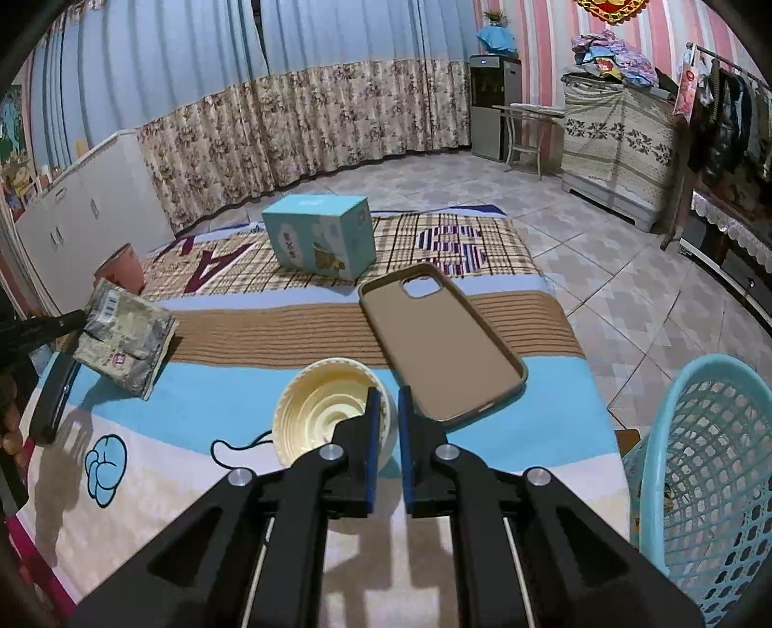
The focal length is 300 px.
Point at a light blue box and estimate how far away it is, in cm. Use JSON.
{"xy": [321, 237], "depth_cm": 26.1}
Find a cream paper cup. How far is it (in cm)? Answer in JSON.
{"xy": [328, 411], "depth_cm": 13.1}
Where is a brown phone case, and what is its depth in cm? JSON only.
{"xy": [444, 338], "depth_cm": 21.0}
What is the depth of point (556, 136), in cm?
176.7
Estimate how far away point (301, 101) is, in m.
1.74
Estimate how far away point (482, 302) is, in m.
0.24
